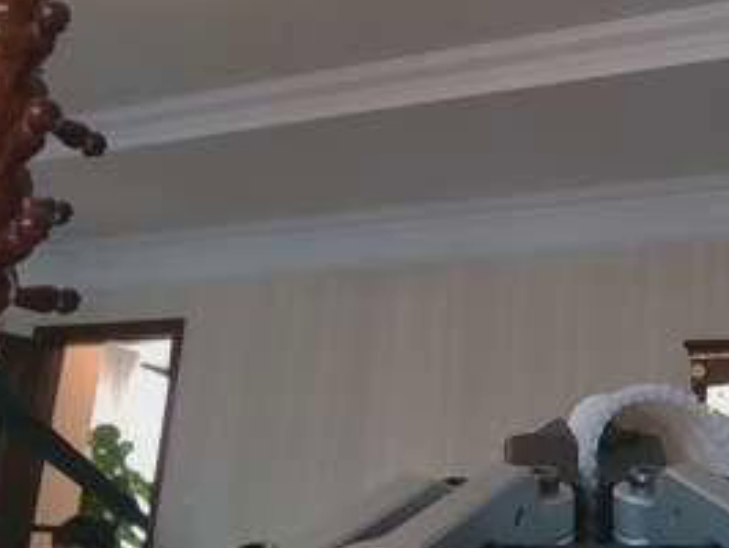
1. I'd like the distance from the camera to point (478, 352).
Approx. 421.8 centimeters.
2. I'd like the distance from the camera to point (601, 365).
Approx. 391.6 centimeters.
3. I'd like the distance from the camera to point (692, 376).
Approx. 363.8 centimeters.
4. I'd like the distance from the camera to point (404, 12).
Approx. 310.6 centimeters.
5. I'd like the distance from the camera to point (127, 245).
Approx. 544.0 centimeters.
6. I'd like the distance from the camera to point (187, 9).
Approx. 323.7 centimeters.
